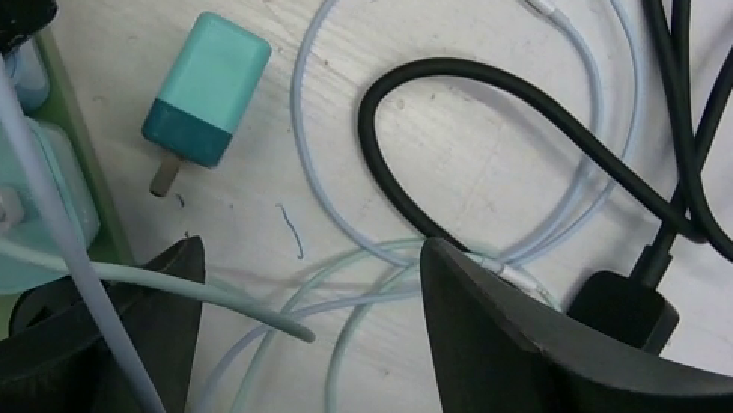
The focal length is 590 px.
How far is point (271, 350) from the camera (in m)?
0.237
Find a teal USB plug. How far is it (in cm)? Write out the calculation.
Pixel: (196, 112)
Edge pixels: (160, 92), (236, 129)
Apparent span = sqrt((236 - 160)^2 + (129 - 92)^2) = 85 px
True span ≈ 2.6 cm
Depth = focal length * true span / apparent span = 590 * 2.6 / 85 = 18.0 cm
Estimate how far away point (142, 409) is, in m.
0.099
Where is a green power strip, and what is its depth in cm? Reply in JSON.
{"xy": [110, 247], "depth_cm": 21.0}
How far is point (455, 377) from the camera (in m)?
0.114
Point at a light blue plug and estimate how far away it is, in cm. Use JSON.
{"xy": [26, 71], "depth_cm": 15.1}
